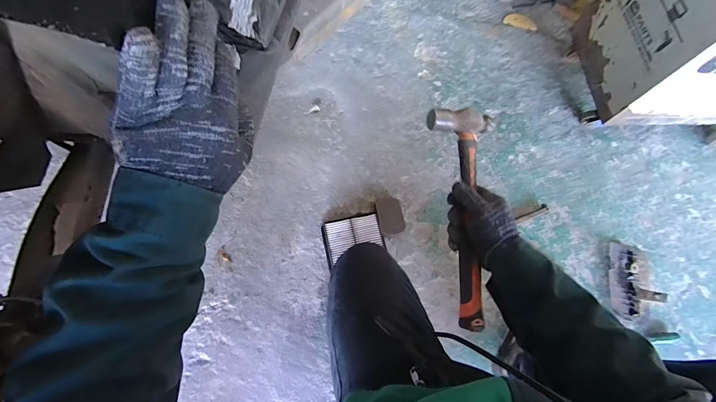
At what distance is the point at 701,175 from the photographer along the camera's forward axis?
104.2 centimetres

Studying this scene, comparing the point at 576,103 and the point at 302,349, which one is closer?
the point at 302,349

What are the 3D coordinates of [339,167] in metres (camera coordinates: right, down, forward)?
(-0.056, -0.098, 0.983)

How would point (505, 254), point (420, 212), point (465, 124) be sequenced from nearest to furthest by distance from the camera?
point (505, 254) < point (465, 124) < point (420, 212)

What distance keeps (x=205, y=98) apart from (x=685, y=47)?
1015mm

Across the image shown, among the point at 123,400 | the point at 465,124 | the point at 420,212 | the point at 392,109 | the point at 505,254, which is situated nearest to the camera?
the point at 123,400

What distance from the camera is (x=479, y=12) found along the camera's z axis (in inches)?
48.05

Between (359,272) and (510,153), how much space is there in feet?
2.139

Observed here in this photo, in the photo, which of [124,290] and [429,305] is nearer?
[124,290]

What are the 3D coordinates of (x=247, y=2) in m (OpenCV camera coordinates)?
(-0.129, -0.231, 0.388)

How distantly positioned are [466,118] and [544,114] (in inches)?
28.42

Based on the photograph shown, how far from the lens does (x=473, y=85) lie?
1115mm

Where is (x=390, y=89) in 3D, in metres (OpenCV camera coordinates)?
(0.105, -0.365, 1.091)

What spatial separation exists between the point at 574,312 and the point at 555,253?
632mm

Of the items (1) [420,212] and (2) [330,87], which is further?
(2) [330,87]

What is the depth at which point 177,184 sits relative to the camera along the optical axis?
0.273m

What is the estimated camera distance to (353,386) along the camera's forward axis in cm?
54.7

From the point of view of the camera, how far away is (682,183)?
1035 millimetres

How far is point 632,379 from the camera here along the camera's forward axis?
1.121 feet

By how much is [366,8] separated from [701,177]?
1.219 meters

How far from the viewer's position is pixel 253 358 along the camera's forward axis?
82.3 centimetres

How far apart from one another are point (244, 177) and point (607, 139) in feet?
3.639

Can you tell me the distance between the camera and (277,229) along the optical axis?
2.993 ft
